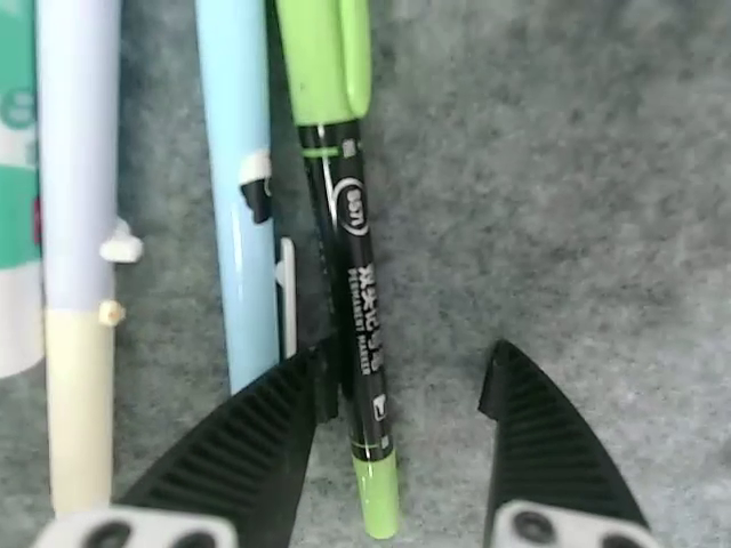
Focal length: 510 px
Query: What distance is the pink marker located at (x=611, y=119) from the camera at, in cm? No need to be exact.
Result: Not visible.
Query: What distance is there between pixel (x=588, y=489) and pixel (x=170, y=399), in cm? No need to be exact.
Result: 9 centimetres.
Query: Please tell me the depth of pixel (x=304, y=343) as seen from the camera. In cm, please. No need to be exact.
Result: 12 centimetres.
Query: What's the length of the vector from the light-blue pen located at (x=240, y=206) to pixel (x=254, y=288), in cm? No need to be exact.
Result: 2 centimetres.
